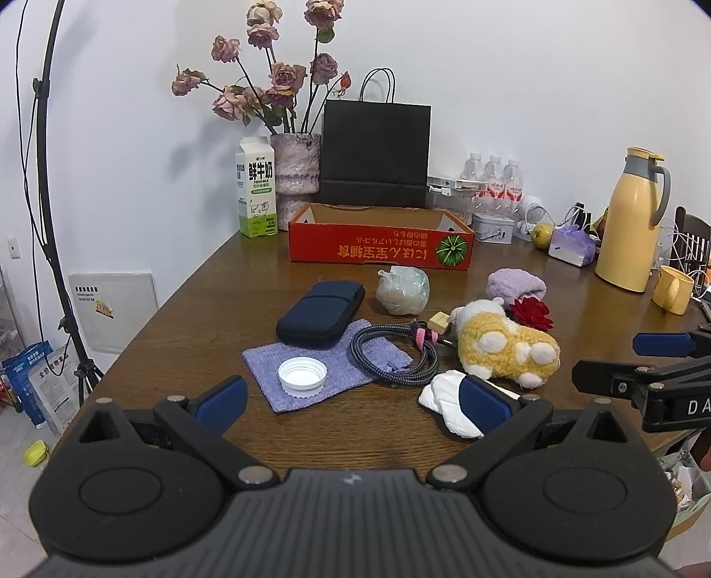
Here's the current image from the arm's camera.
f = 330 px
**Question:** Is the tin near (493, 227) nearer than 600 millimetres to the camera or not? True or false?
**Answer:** False.

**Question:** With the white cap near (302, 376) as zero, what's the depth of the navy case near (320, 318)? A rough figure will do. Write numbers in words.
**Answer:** Seventy-two millimetres.

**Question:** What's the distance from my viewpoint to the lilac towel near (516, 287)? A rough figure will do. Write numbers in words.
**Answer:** Four hundred seventeen millimetres.

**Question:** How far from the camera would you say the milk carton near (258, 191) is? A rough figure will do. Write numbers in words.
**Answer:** Six hundred ninety-nine millimetres.

